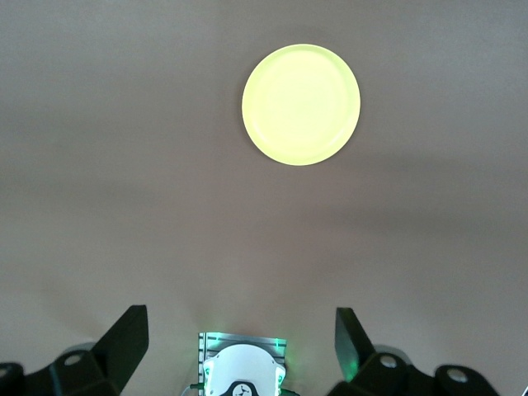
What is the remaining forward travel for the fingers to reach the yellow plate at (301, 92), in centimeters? 36.5 centimeters
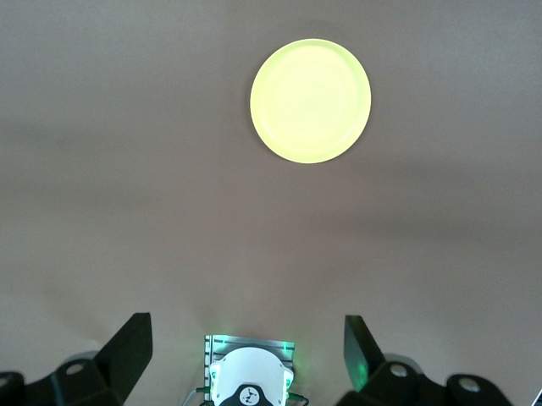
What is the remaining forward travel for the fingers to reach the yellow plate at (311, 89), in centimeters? 36.9 centimeters
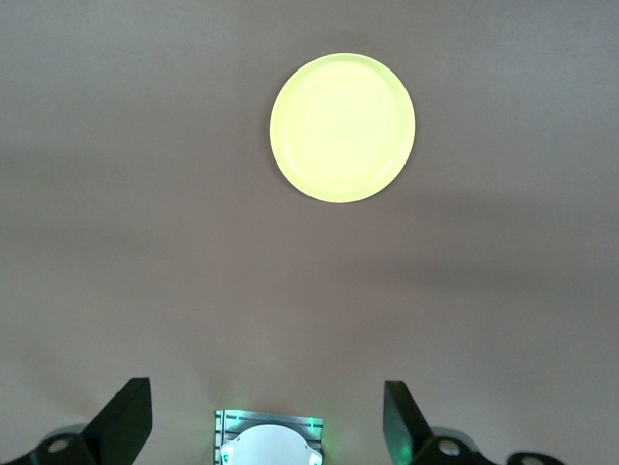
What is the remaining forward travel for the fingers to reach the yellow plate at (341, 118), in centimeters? 37.0 centimeters
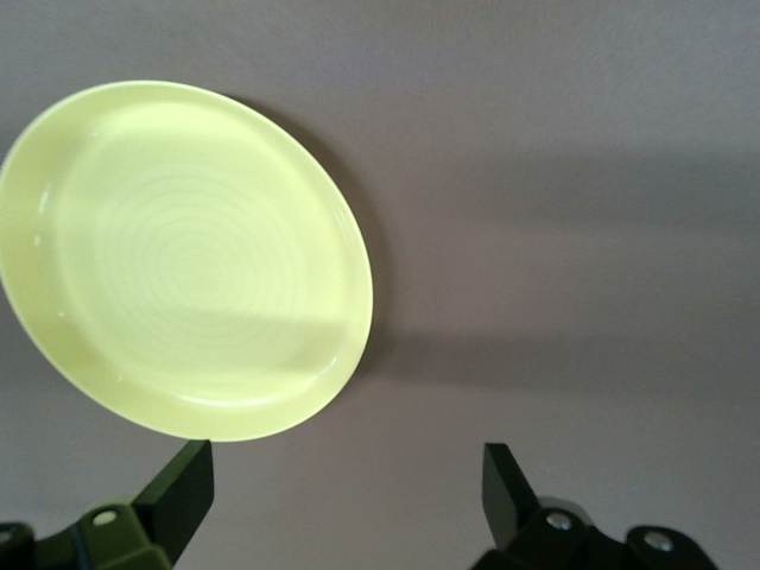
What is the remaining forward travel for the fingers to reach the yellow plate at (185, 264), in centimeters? 7.6 centimeters
